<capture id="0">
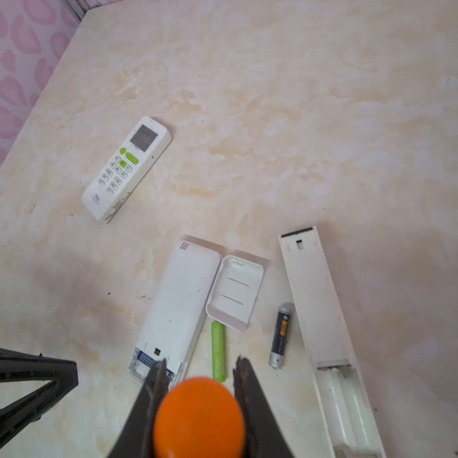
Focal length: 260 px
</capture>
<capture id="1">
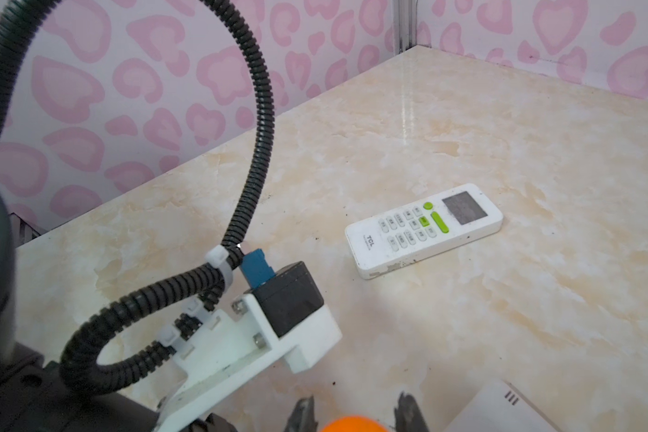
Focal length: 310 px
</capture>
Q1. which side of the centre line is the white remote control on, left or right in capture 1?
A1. right

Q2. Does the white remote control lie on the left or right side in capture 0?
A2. left

